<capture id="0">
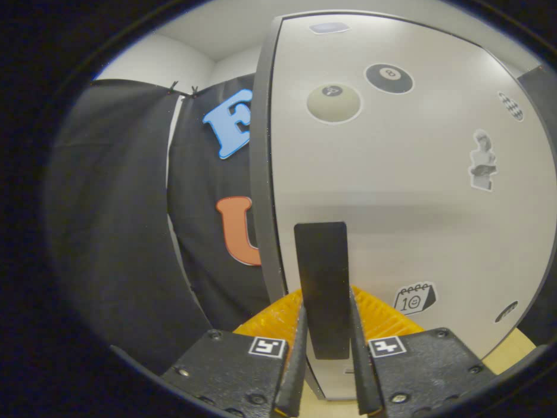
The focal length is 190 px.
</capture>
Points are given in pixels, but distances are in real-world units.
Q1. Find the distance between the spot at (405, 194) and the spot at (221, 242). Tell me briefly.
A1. approx 32.4 inches

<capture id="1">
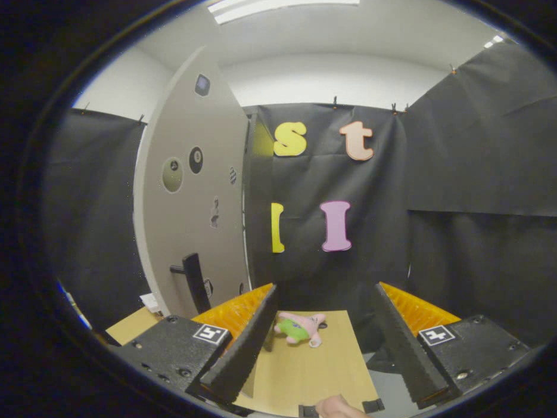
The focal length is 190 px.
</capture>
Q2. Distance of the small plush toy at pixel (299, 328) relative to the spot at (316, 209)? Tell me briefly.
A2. I'd say 27.3 inches.

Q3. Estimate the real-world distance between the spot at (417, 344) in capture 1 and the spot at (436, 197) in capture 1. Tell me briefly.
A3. The distance is about 34.4 inches.

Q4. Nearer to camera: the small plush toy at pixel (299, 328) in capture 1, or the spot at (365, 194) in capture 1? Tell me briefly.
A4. Closer: the small plush toy at pixel (299, 328) in capture 1

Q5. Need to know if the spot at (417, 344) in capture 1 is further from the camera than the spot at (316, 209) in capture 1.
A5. nope

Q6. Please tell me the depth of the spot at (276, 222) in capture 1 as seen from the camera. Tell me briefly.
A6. I'd estimate 42.6 inches.

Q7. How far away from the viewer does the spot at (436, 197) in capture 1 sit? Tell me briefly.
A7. 25.1 inches from the camera.

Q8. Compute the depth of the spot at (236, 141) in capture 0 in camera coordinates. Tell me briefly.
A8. It's about 33.9 inches away.

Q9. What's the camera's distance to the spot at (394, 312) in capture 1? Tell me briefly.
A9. The depth is 3.4 inches.

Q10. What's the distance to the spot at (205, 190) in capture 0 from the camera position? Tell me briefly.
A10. Around 35.3 inches.

